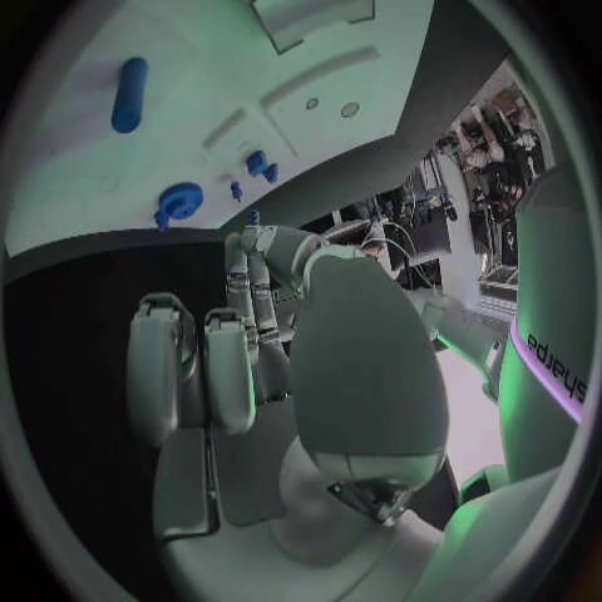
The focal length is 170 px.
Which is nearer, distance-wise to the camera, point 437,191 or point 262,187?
point 262,187

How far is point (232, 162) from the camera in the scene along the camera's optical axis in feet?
0.561

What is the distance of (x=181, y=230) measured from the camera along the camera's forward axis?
30.3cm

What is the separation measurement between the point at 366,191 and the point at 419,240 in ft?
3.695

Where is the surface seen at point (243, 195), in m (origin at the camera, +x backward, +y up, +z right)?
(-0.267, 0.149, -0.093)

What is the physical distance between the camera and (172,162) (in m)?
0.122

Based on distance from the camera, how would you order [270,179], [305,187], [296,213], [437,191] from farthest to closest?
[437,191] > [296,213] > [305,187] > [270,179]

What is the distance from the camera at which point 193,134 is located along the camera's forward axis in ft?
0.355

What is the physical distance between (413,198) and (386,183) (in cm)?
94.5

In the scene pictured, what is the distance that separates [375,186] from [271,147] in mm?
440

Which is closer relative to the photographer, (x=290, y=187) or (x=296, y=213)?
(x=290, y=187)

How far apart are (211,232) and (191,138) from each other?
1.021ft

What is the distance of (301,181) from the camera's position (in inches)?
12.17

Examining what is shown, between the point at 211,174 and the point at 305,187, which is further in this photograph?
the point at 305,187

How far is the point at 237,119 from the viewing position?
116 mm

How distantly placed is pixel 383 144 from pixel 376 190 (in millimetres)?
323

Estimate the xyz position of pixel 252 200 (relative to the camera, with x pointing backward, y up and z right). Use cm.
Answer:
(-30.4, 15.9, -8.6)

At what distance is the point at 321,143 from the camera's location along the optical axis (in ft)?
0.642

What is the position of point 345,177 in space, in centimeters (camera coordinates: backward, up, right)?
(-35.0, 23.4, 11.6)

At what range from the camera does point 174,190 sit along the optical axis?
15.7cm

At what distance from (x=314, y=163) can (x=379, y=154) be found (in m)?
0.150

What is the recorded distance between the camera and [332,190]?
40.9 centimetres

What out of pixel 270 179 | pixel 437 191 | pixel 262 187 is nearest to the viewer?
pixel 270 179
